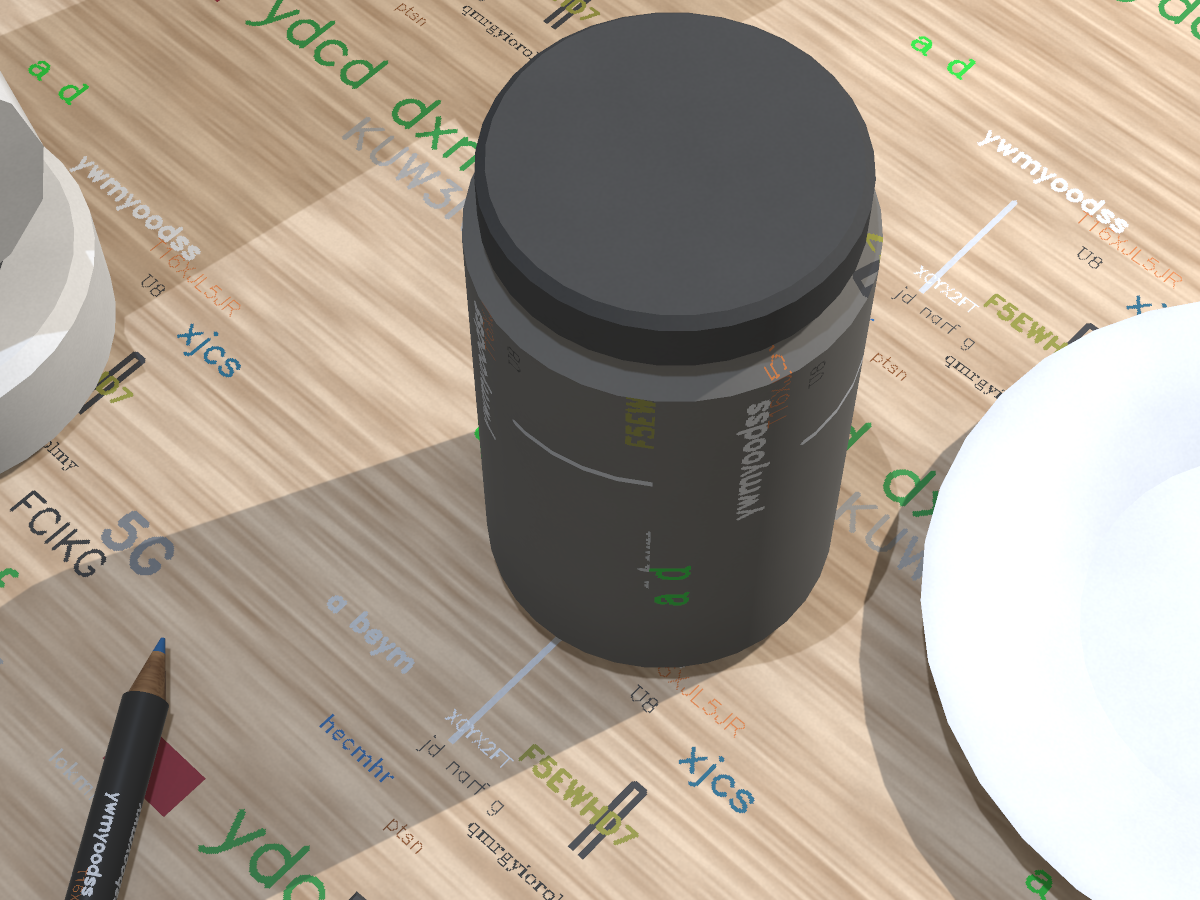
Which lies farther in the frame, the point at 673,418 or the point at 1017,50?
the point at 1017,50

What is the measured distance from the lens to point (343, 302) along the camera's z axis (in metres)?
0.57

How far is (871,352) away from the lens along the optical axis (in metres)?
0.56

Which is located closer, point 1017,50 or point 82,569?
point 82,569

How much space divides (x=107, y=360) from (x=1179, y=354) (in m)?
0.26

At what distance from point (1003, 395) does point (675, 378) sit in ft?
0.47

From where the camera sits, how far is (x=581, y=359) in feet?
1.36

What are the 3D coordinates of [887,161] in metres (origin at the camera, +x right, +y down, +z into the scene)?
(0.073, -0.074, 0.590)

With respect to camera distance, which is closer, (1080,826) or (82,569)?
(1080,826)

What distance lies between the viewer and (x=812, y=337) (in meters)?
0.42

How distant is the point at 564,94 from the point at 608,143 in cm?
1.4

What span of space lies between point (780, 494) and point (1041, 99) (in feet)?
0.63

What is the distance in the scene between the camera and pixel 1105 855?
47.9 cm

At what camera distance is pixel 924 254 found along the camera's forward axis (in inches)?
22.62

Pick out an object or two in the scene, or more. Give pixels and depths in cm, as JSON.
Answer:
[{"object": "jar", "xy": [668, 330], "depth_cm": 40.1}]

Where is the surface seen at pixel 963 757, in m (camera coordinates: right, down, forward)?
(0.079, 0.067, 0.505)

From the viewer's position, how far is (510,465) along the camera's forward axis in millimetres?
465

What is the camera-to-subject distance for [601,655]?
0.51 meters
